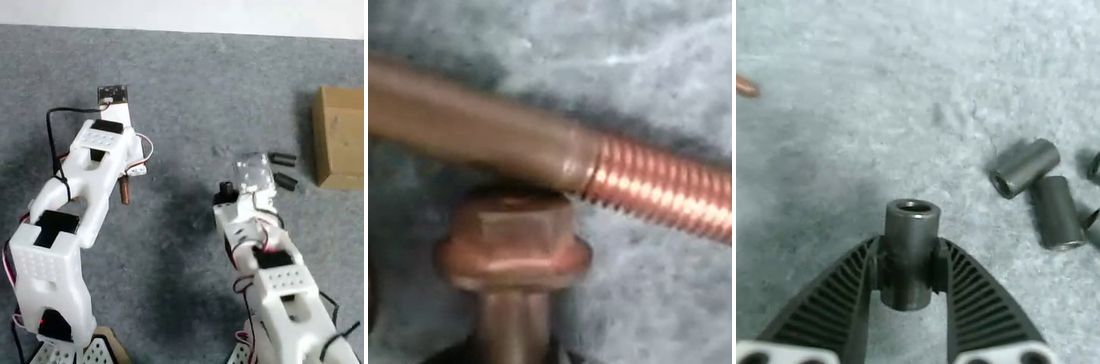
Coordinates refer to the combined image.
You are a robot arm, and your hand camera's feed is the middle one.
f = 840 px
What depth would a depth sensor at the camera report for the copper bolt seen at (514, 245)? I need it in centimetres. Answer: 9.9 cm.
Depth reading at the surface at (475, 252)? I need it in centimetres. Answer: 9.9 cm.
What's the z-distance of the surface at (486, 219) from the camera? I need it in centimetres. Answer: 9.8 cm.
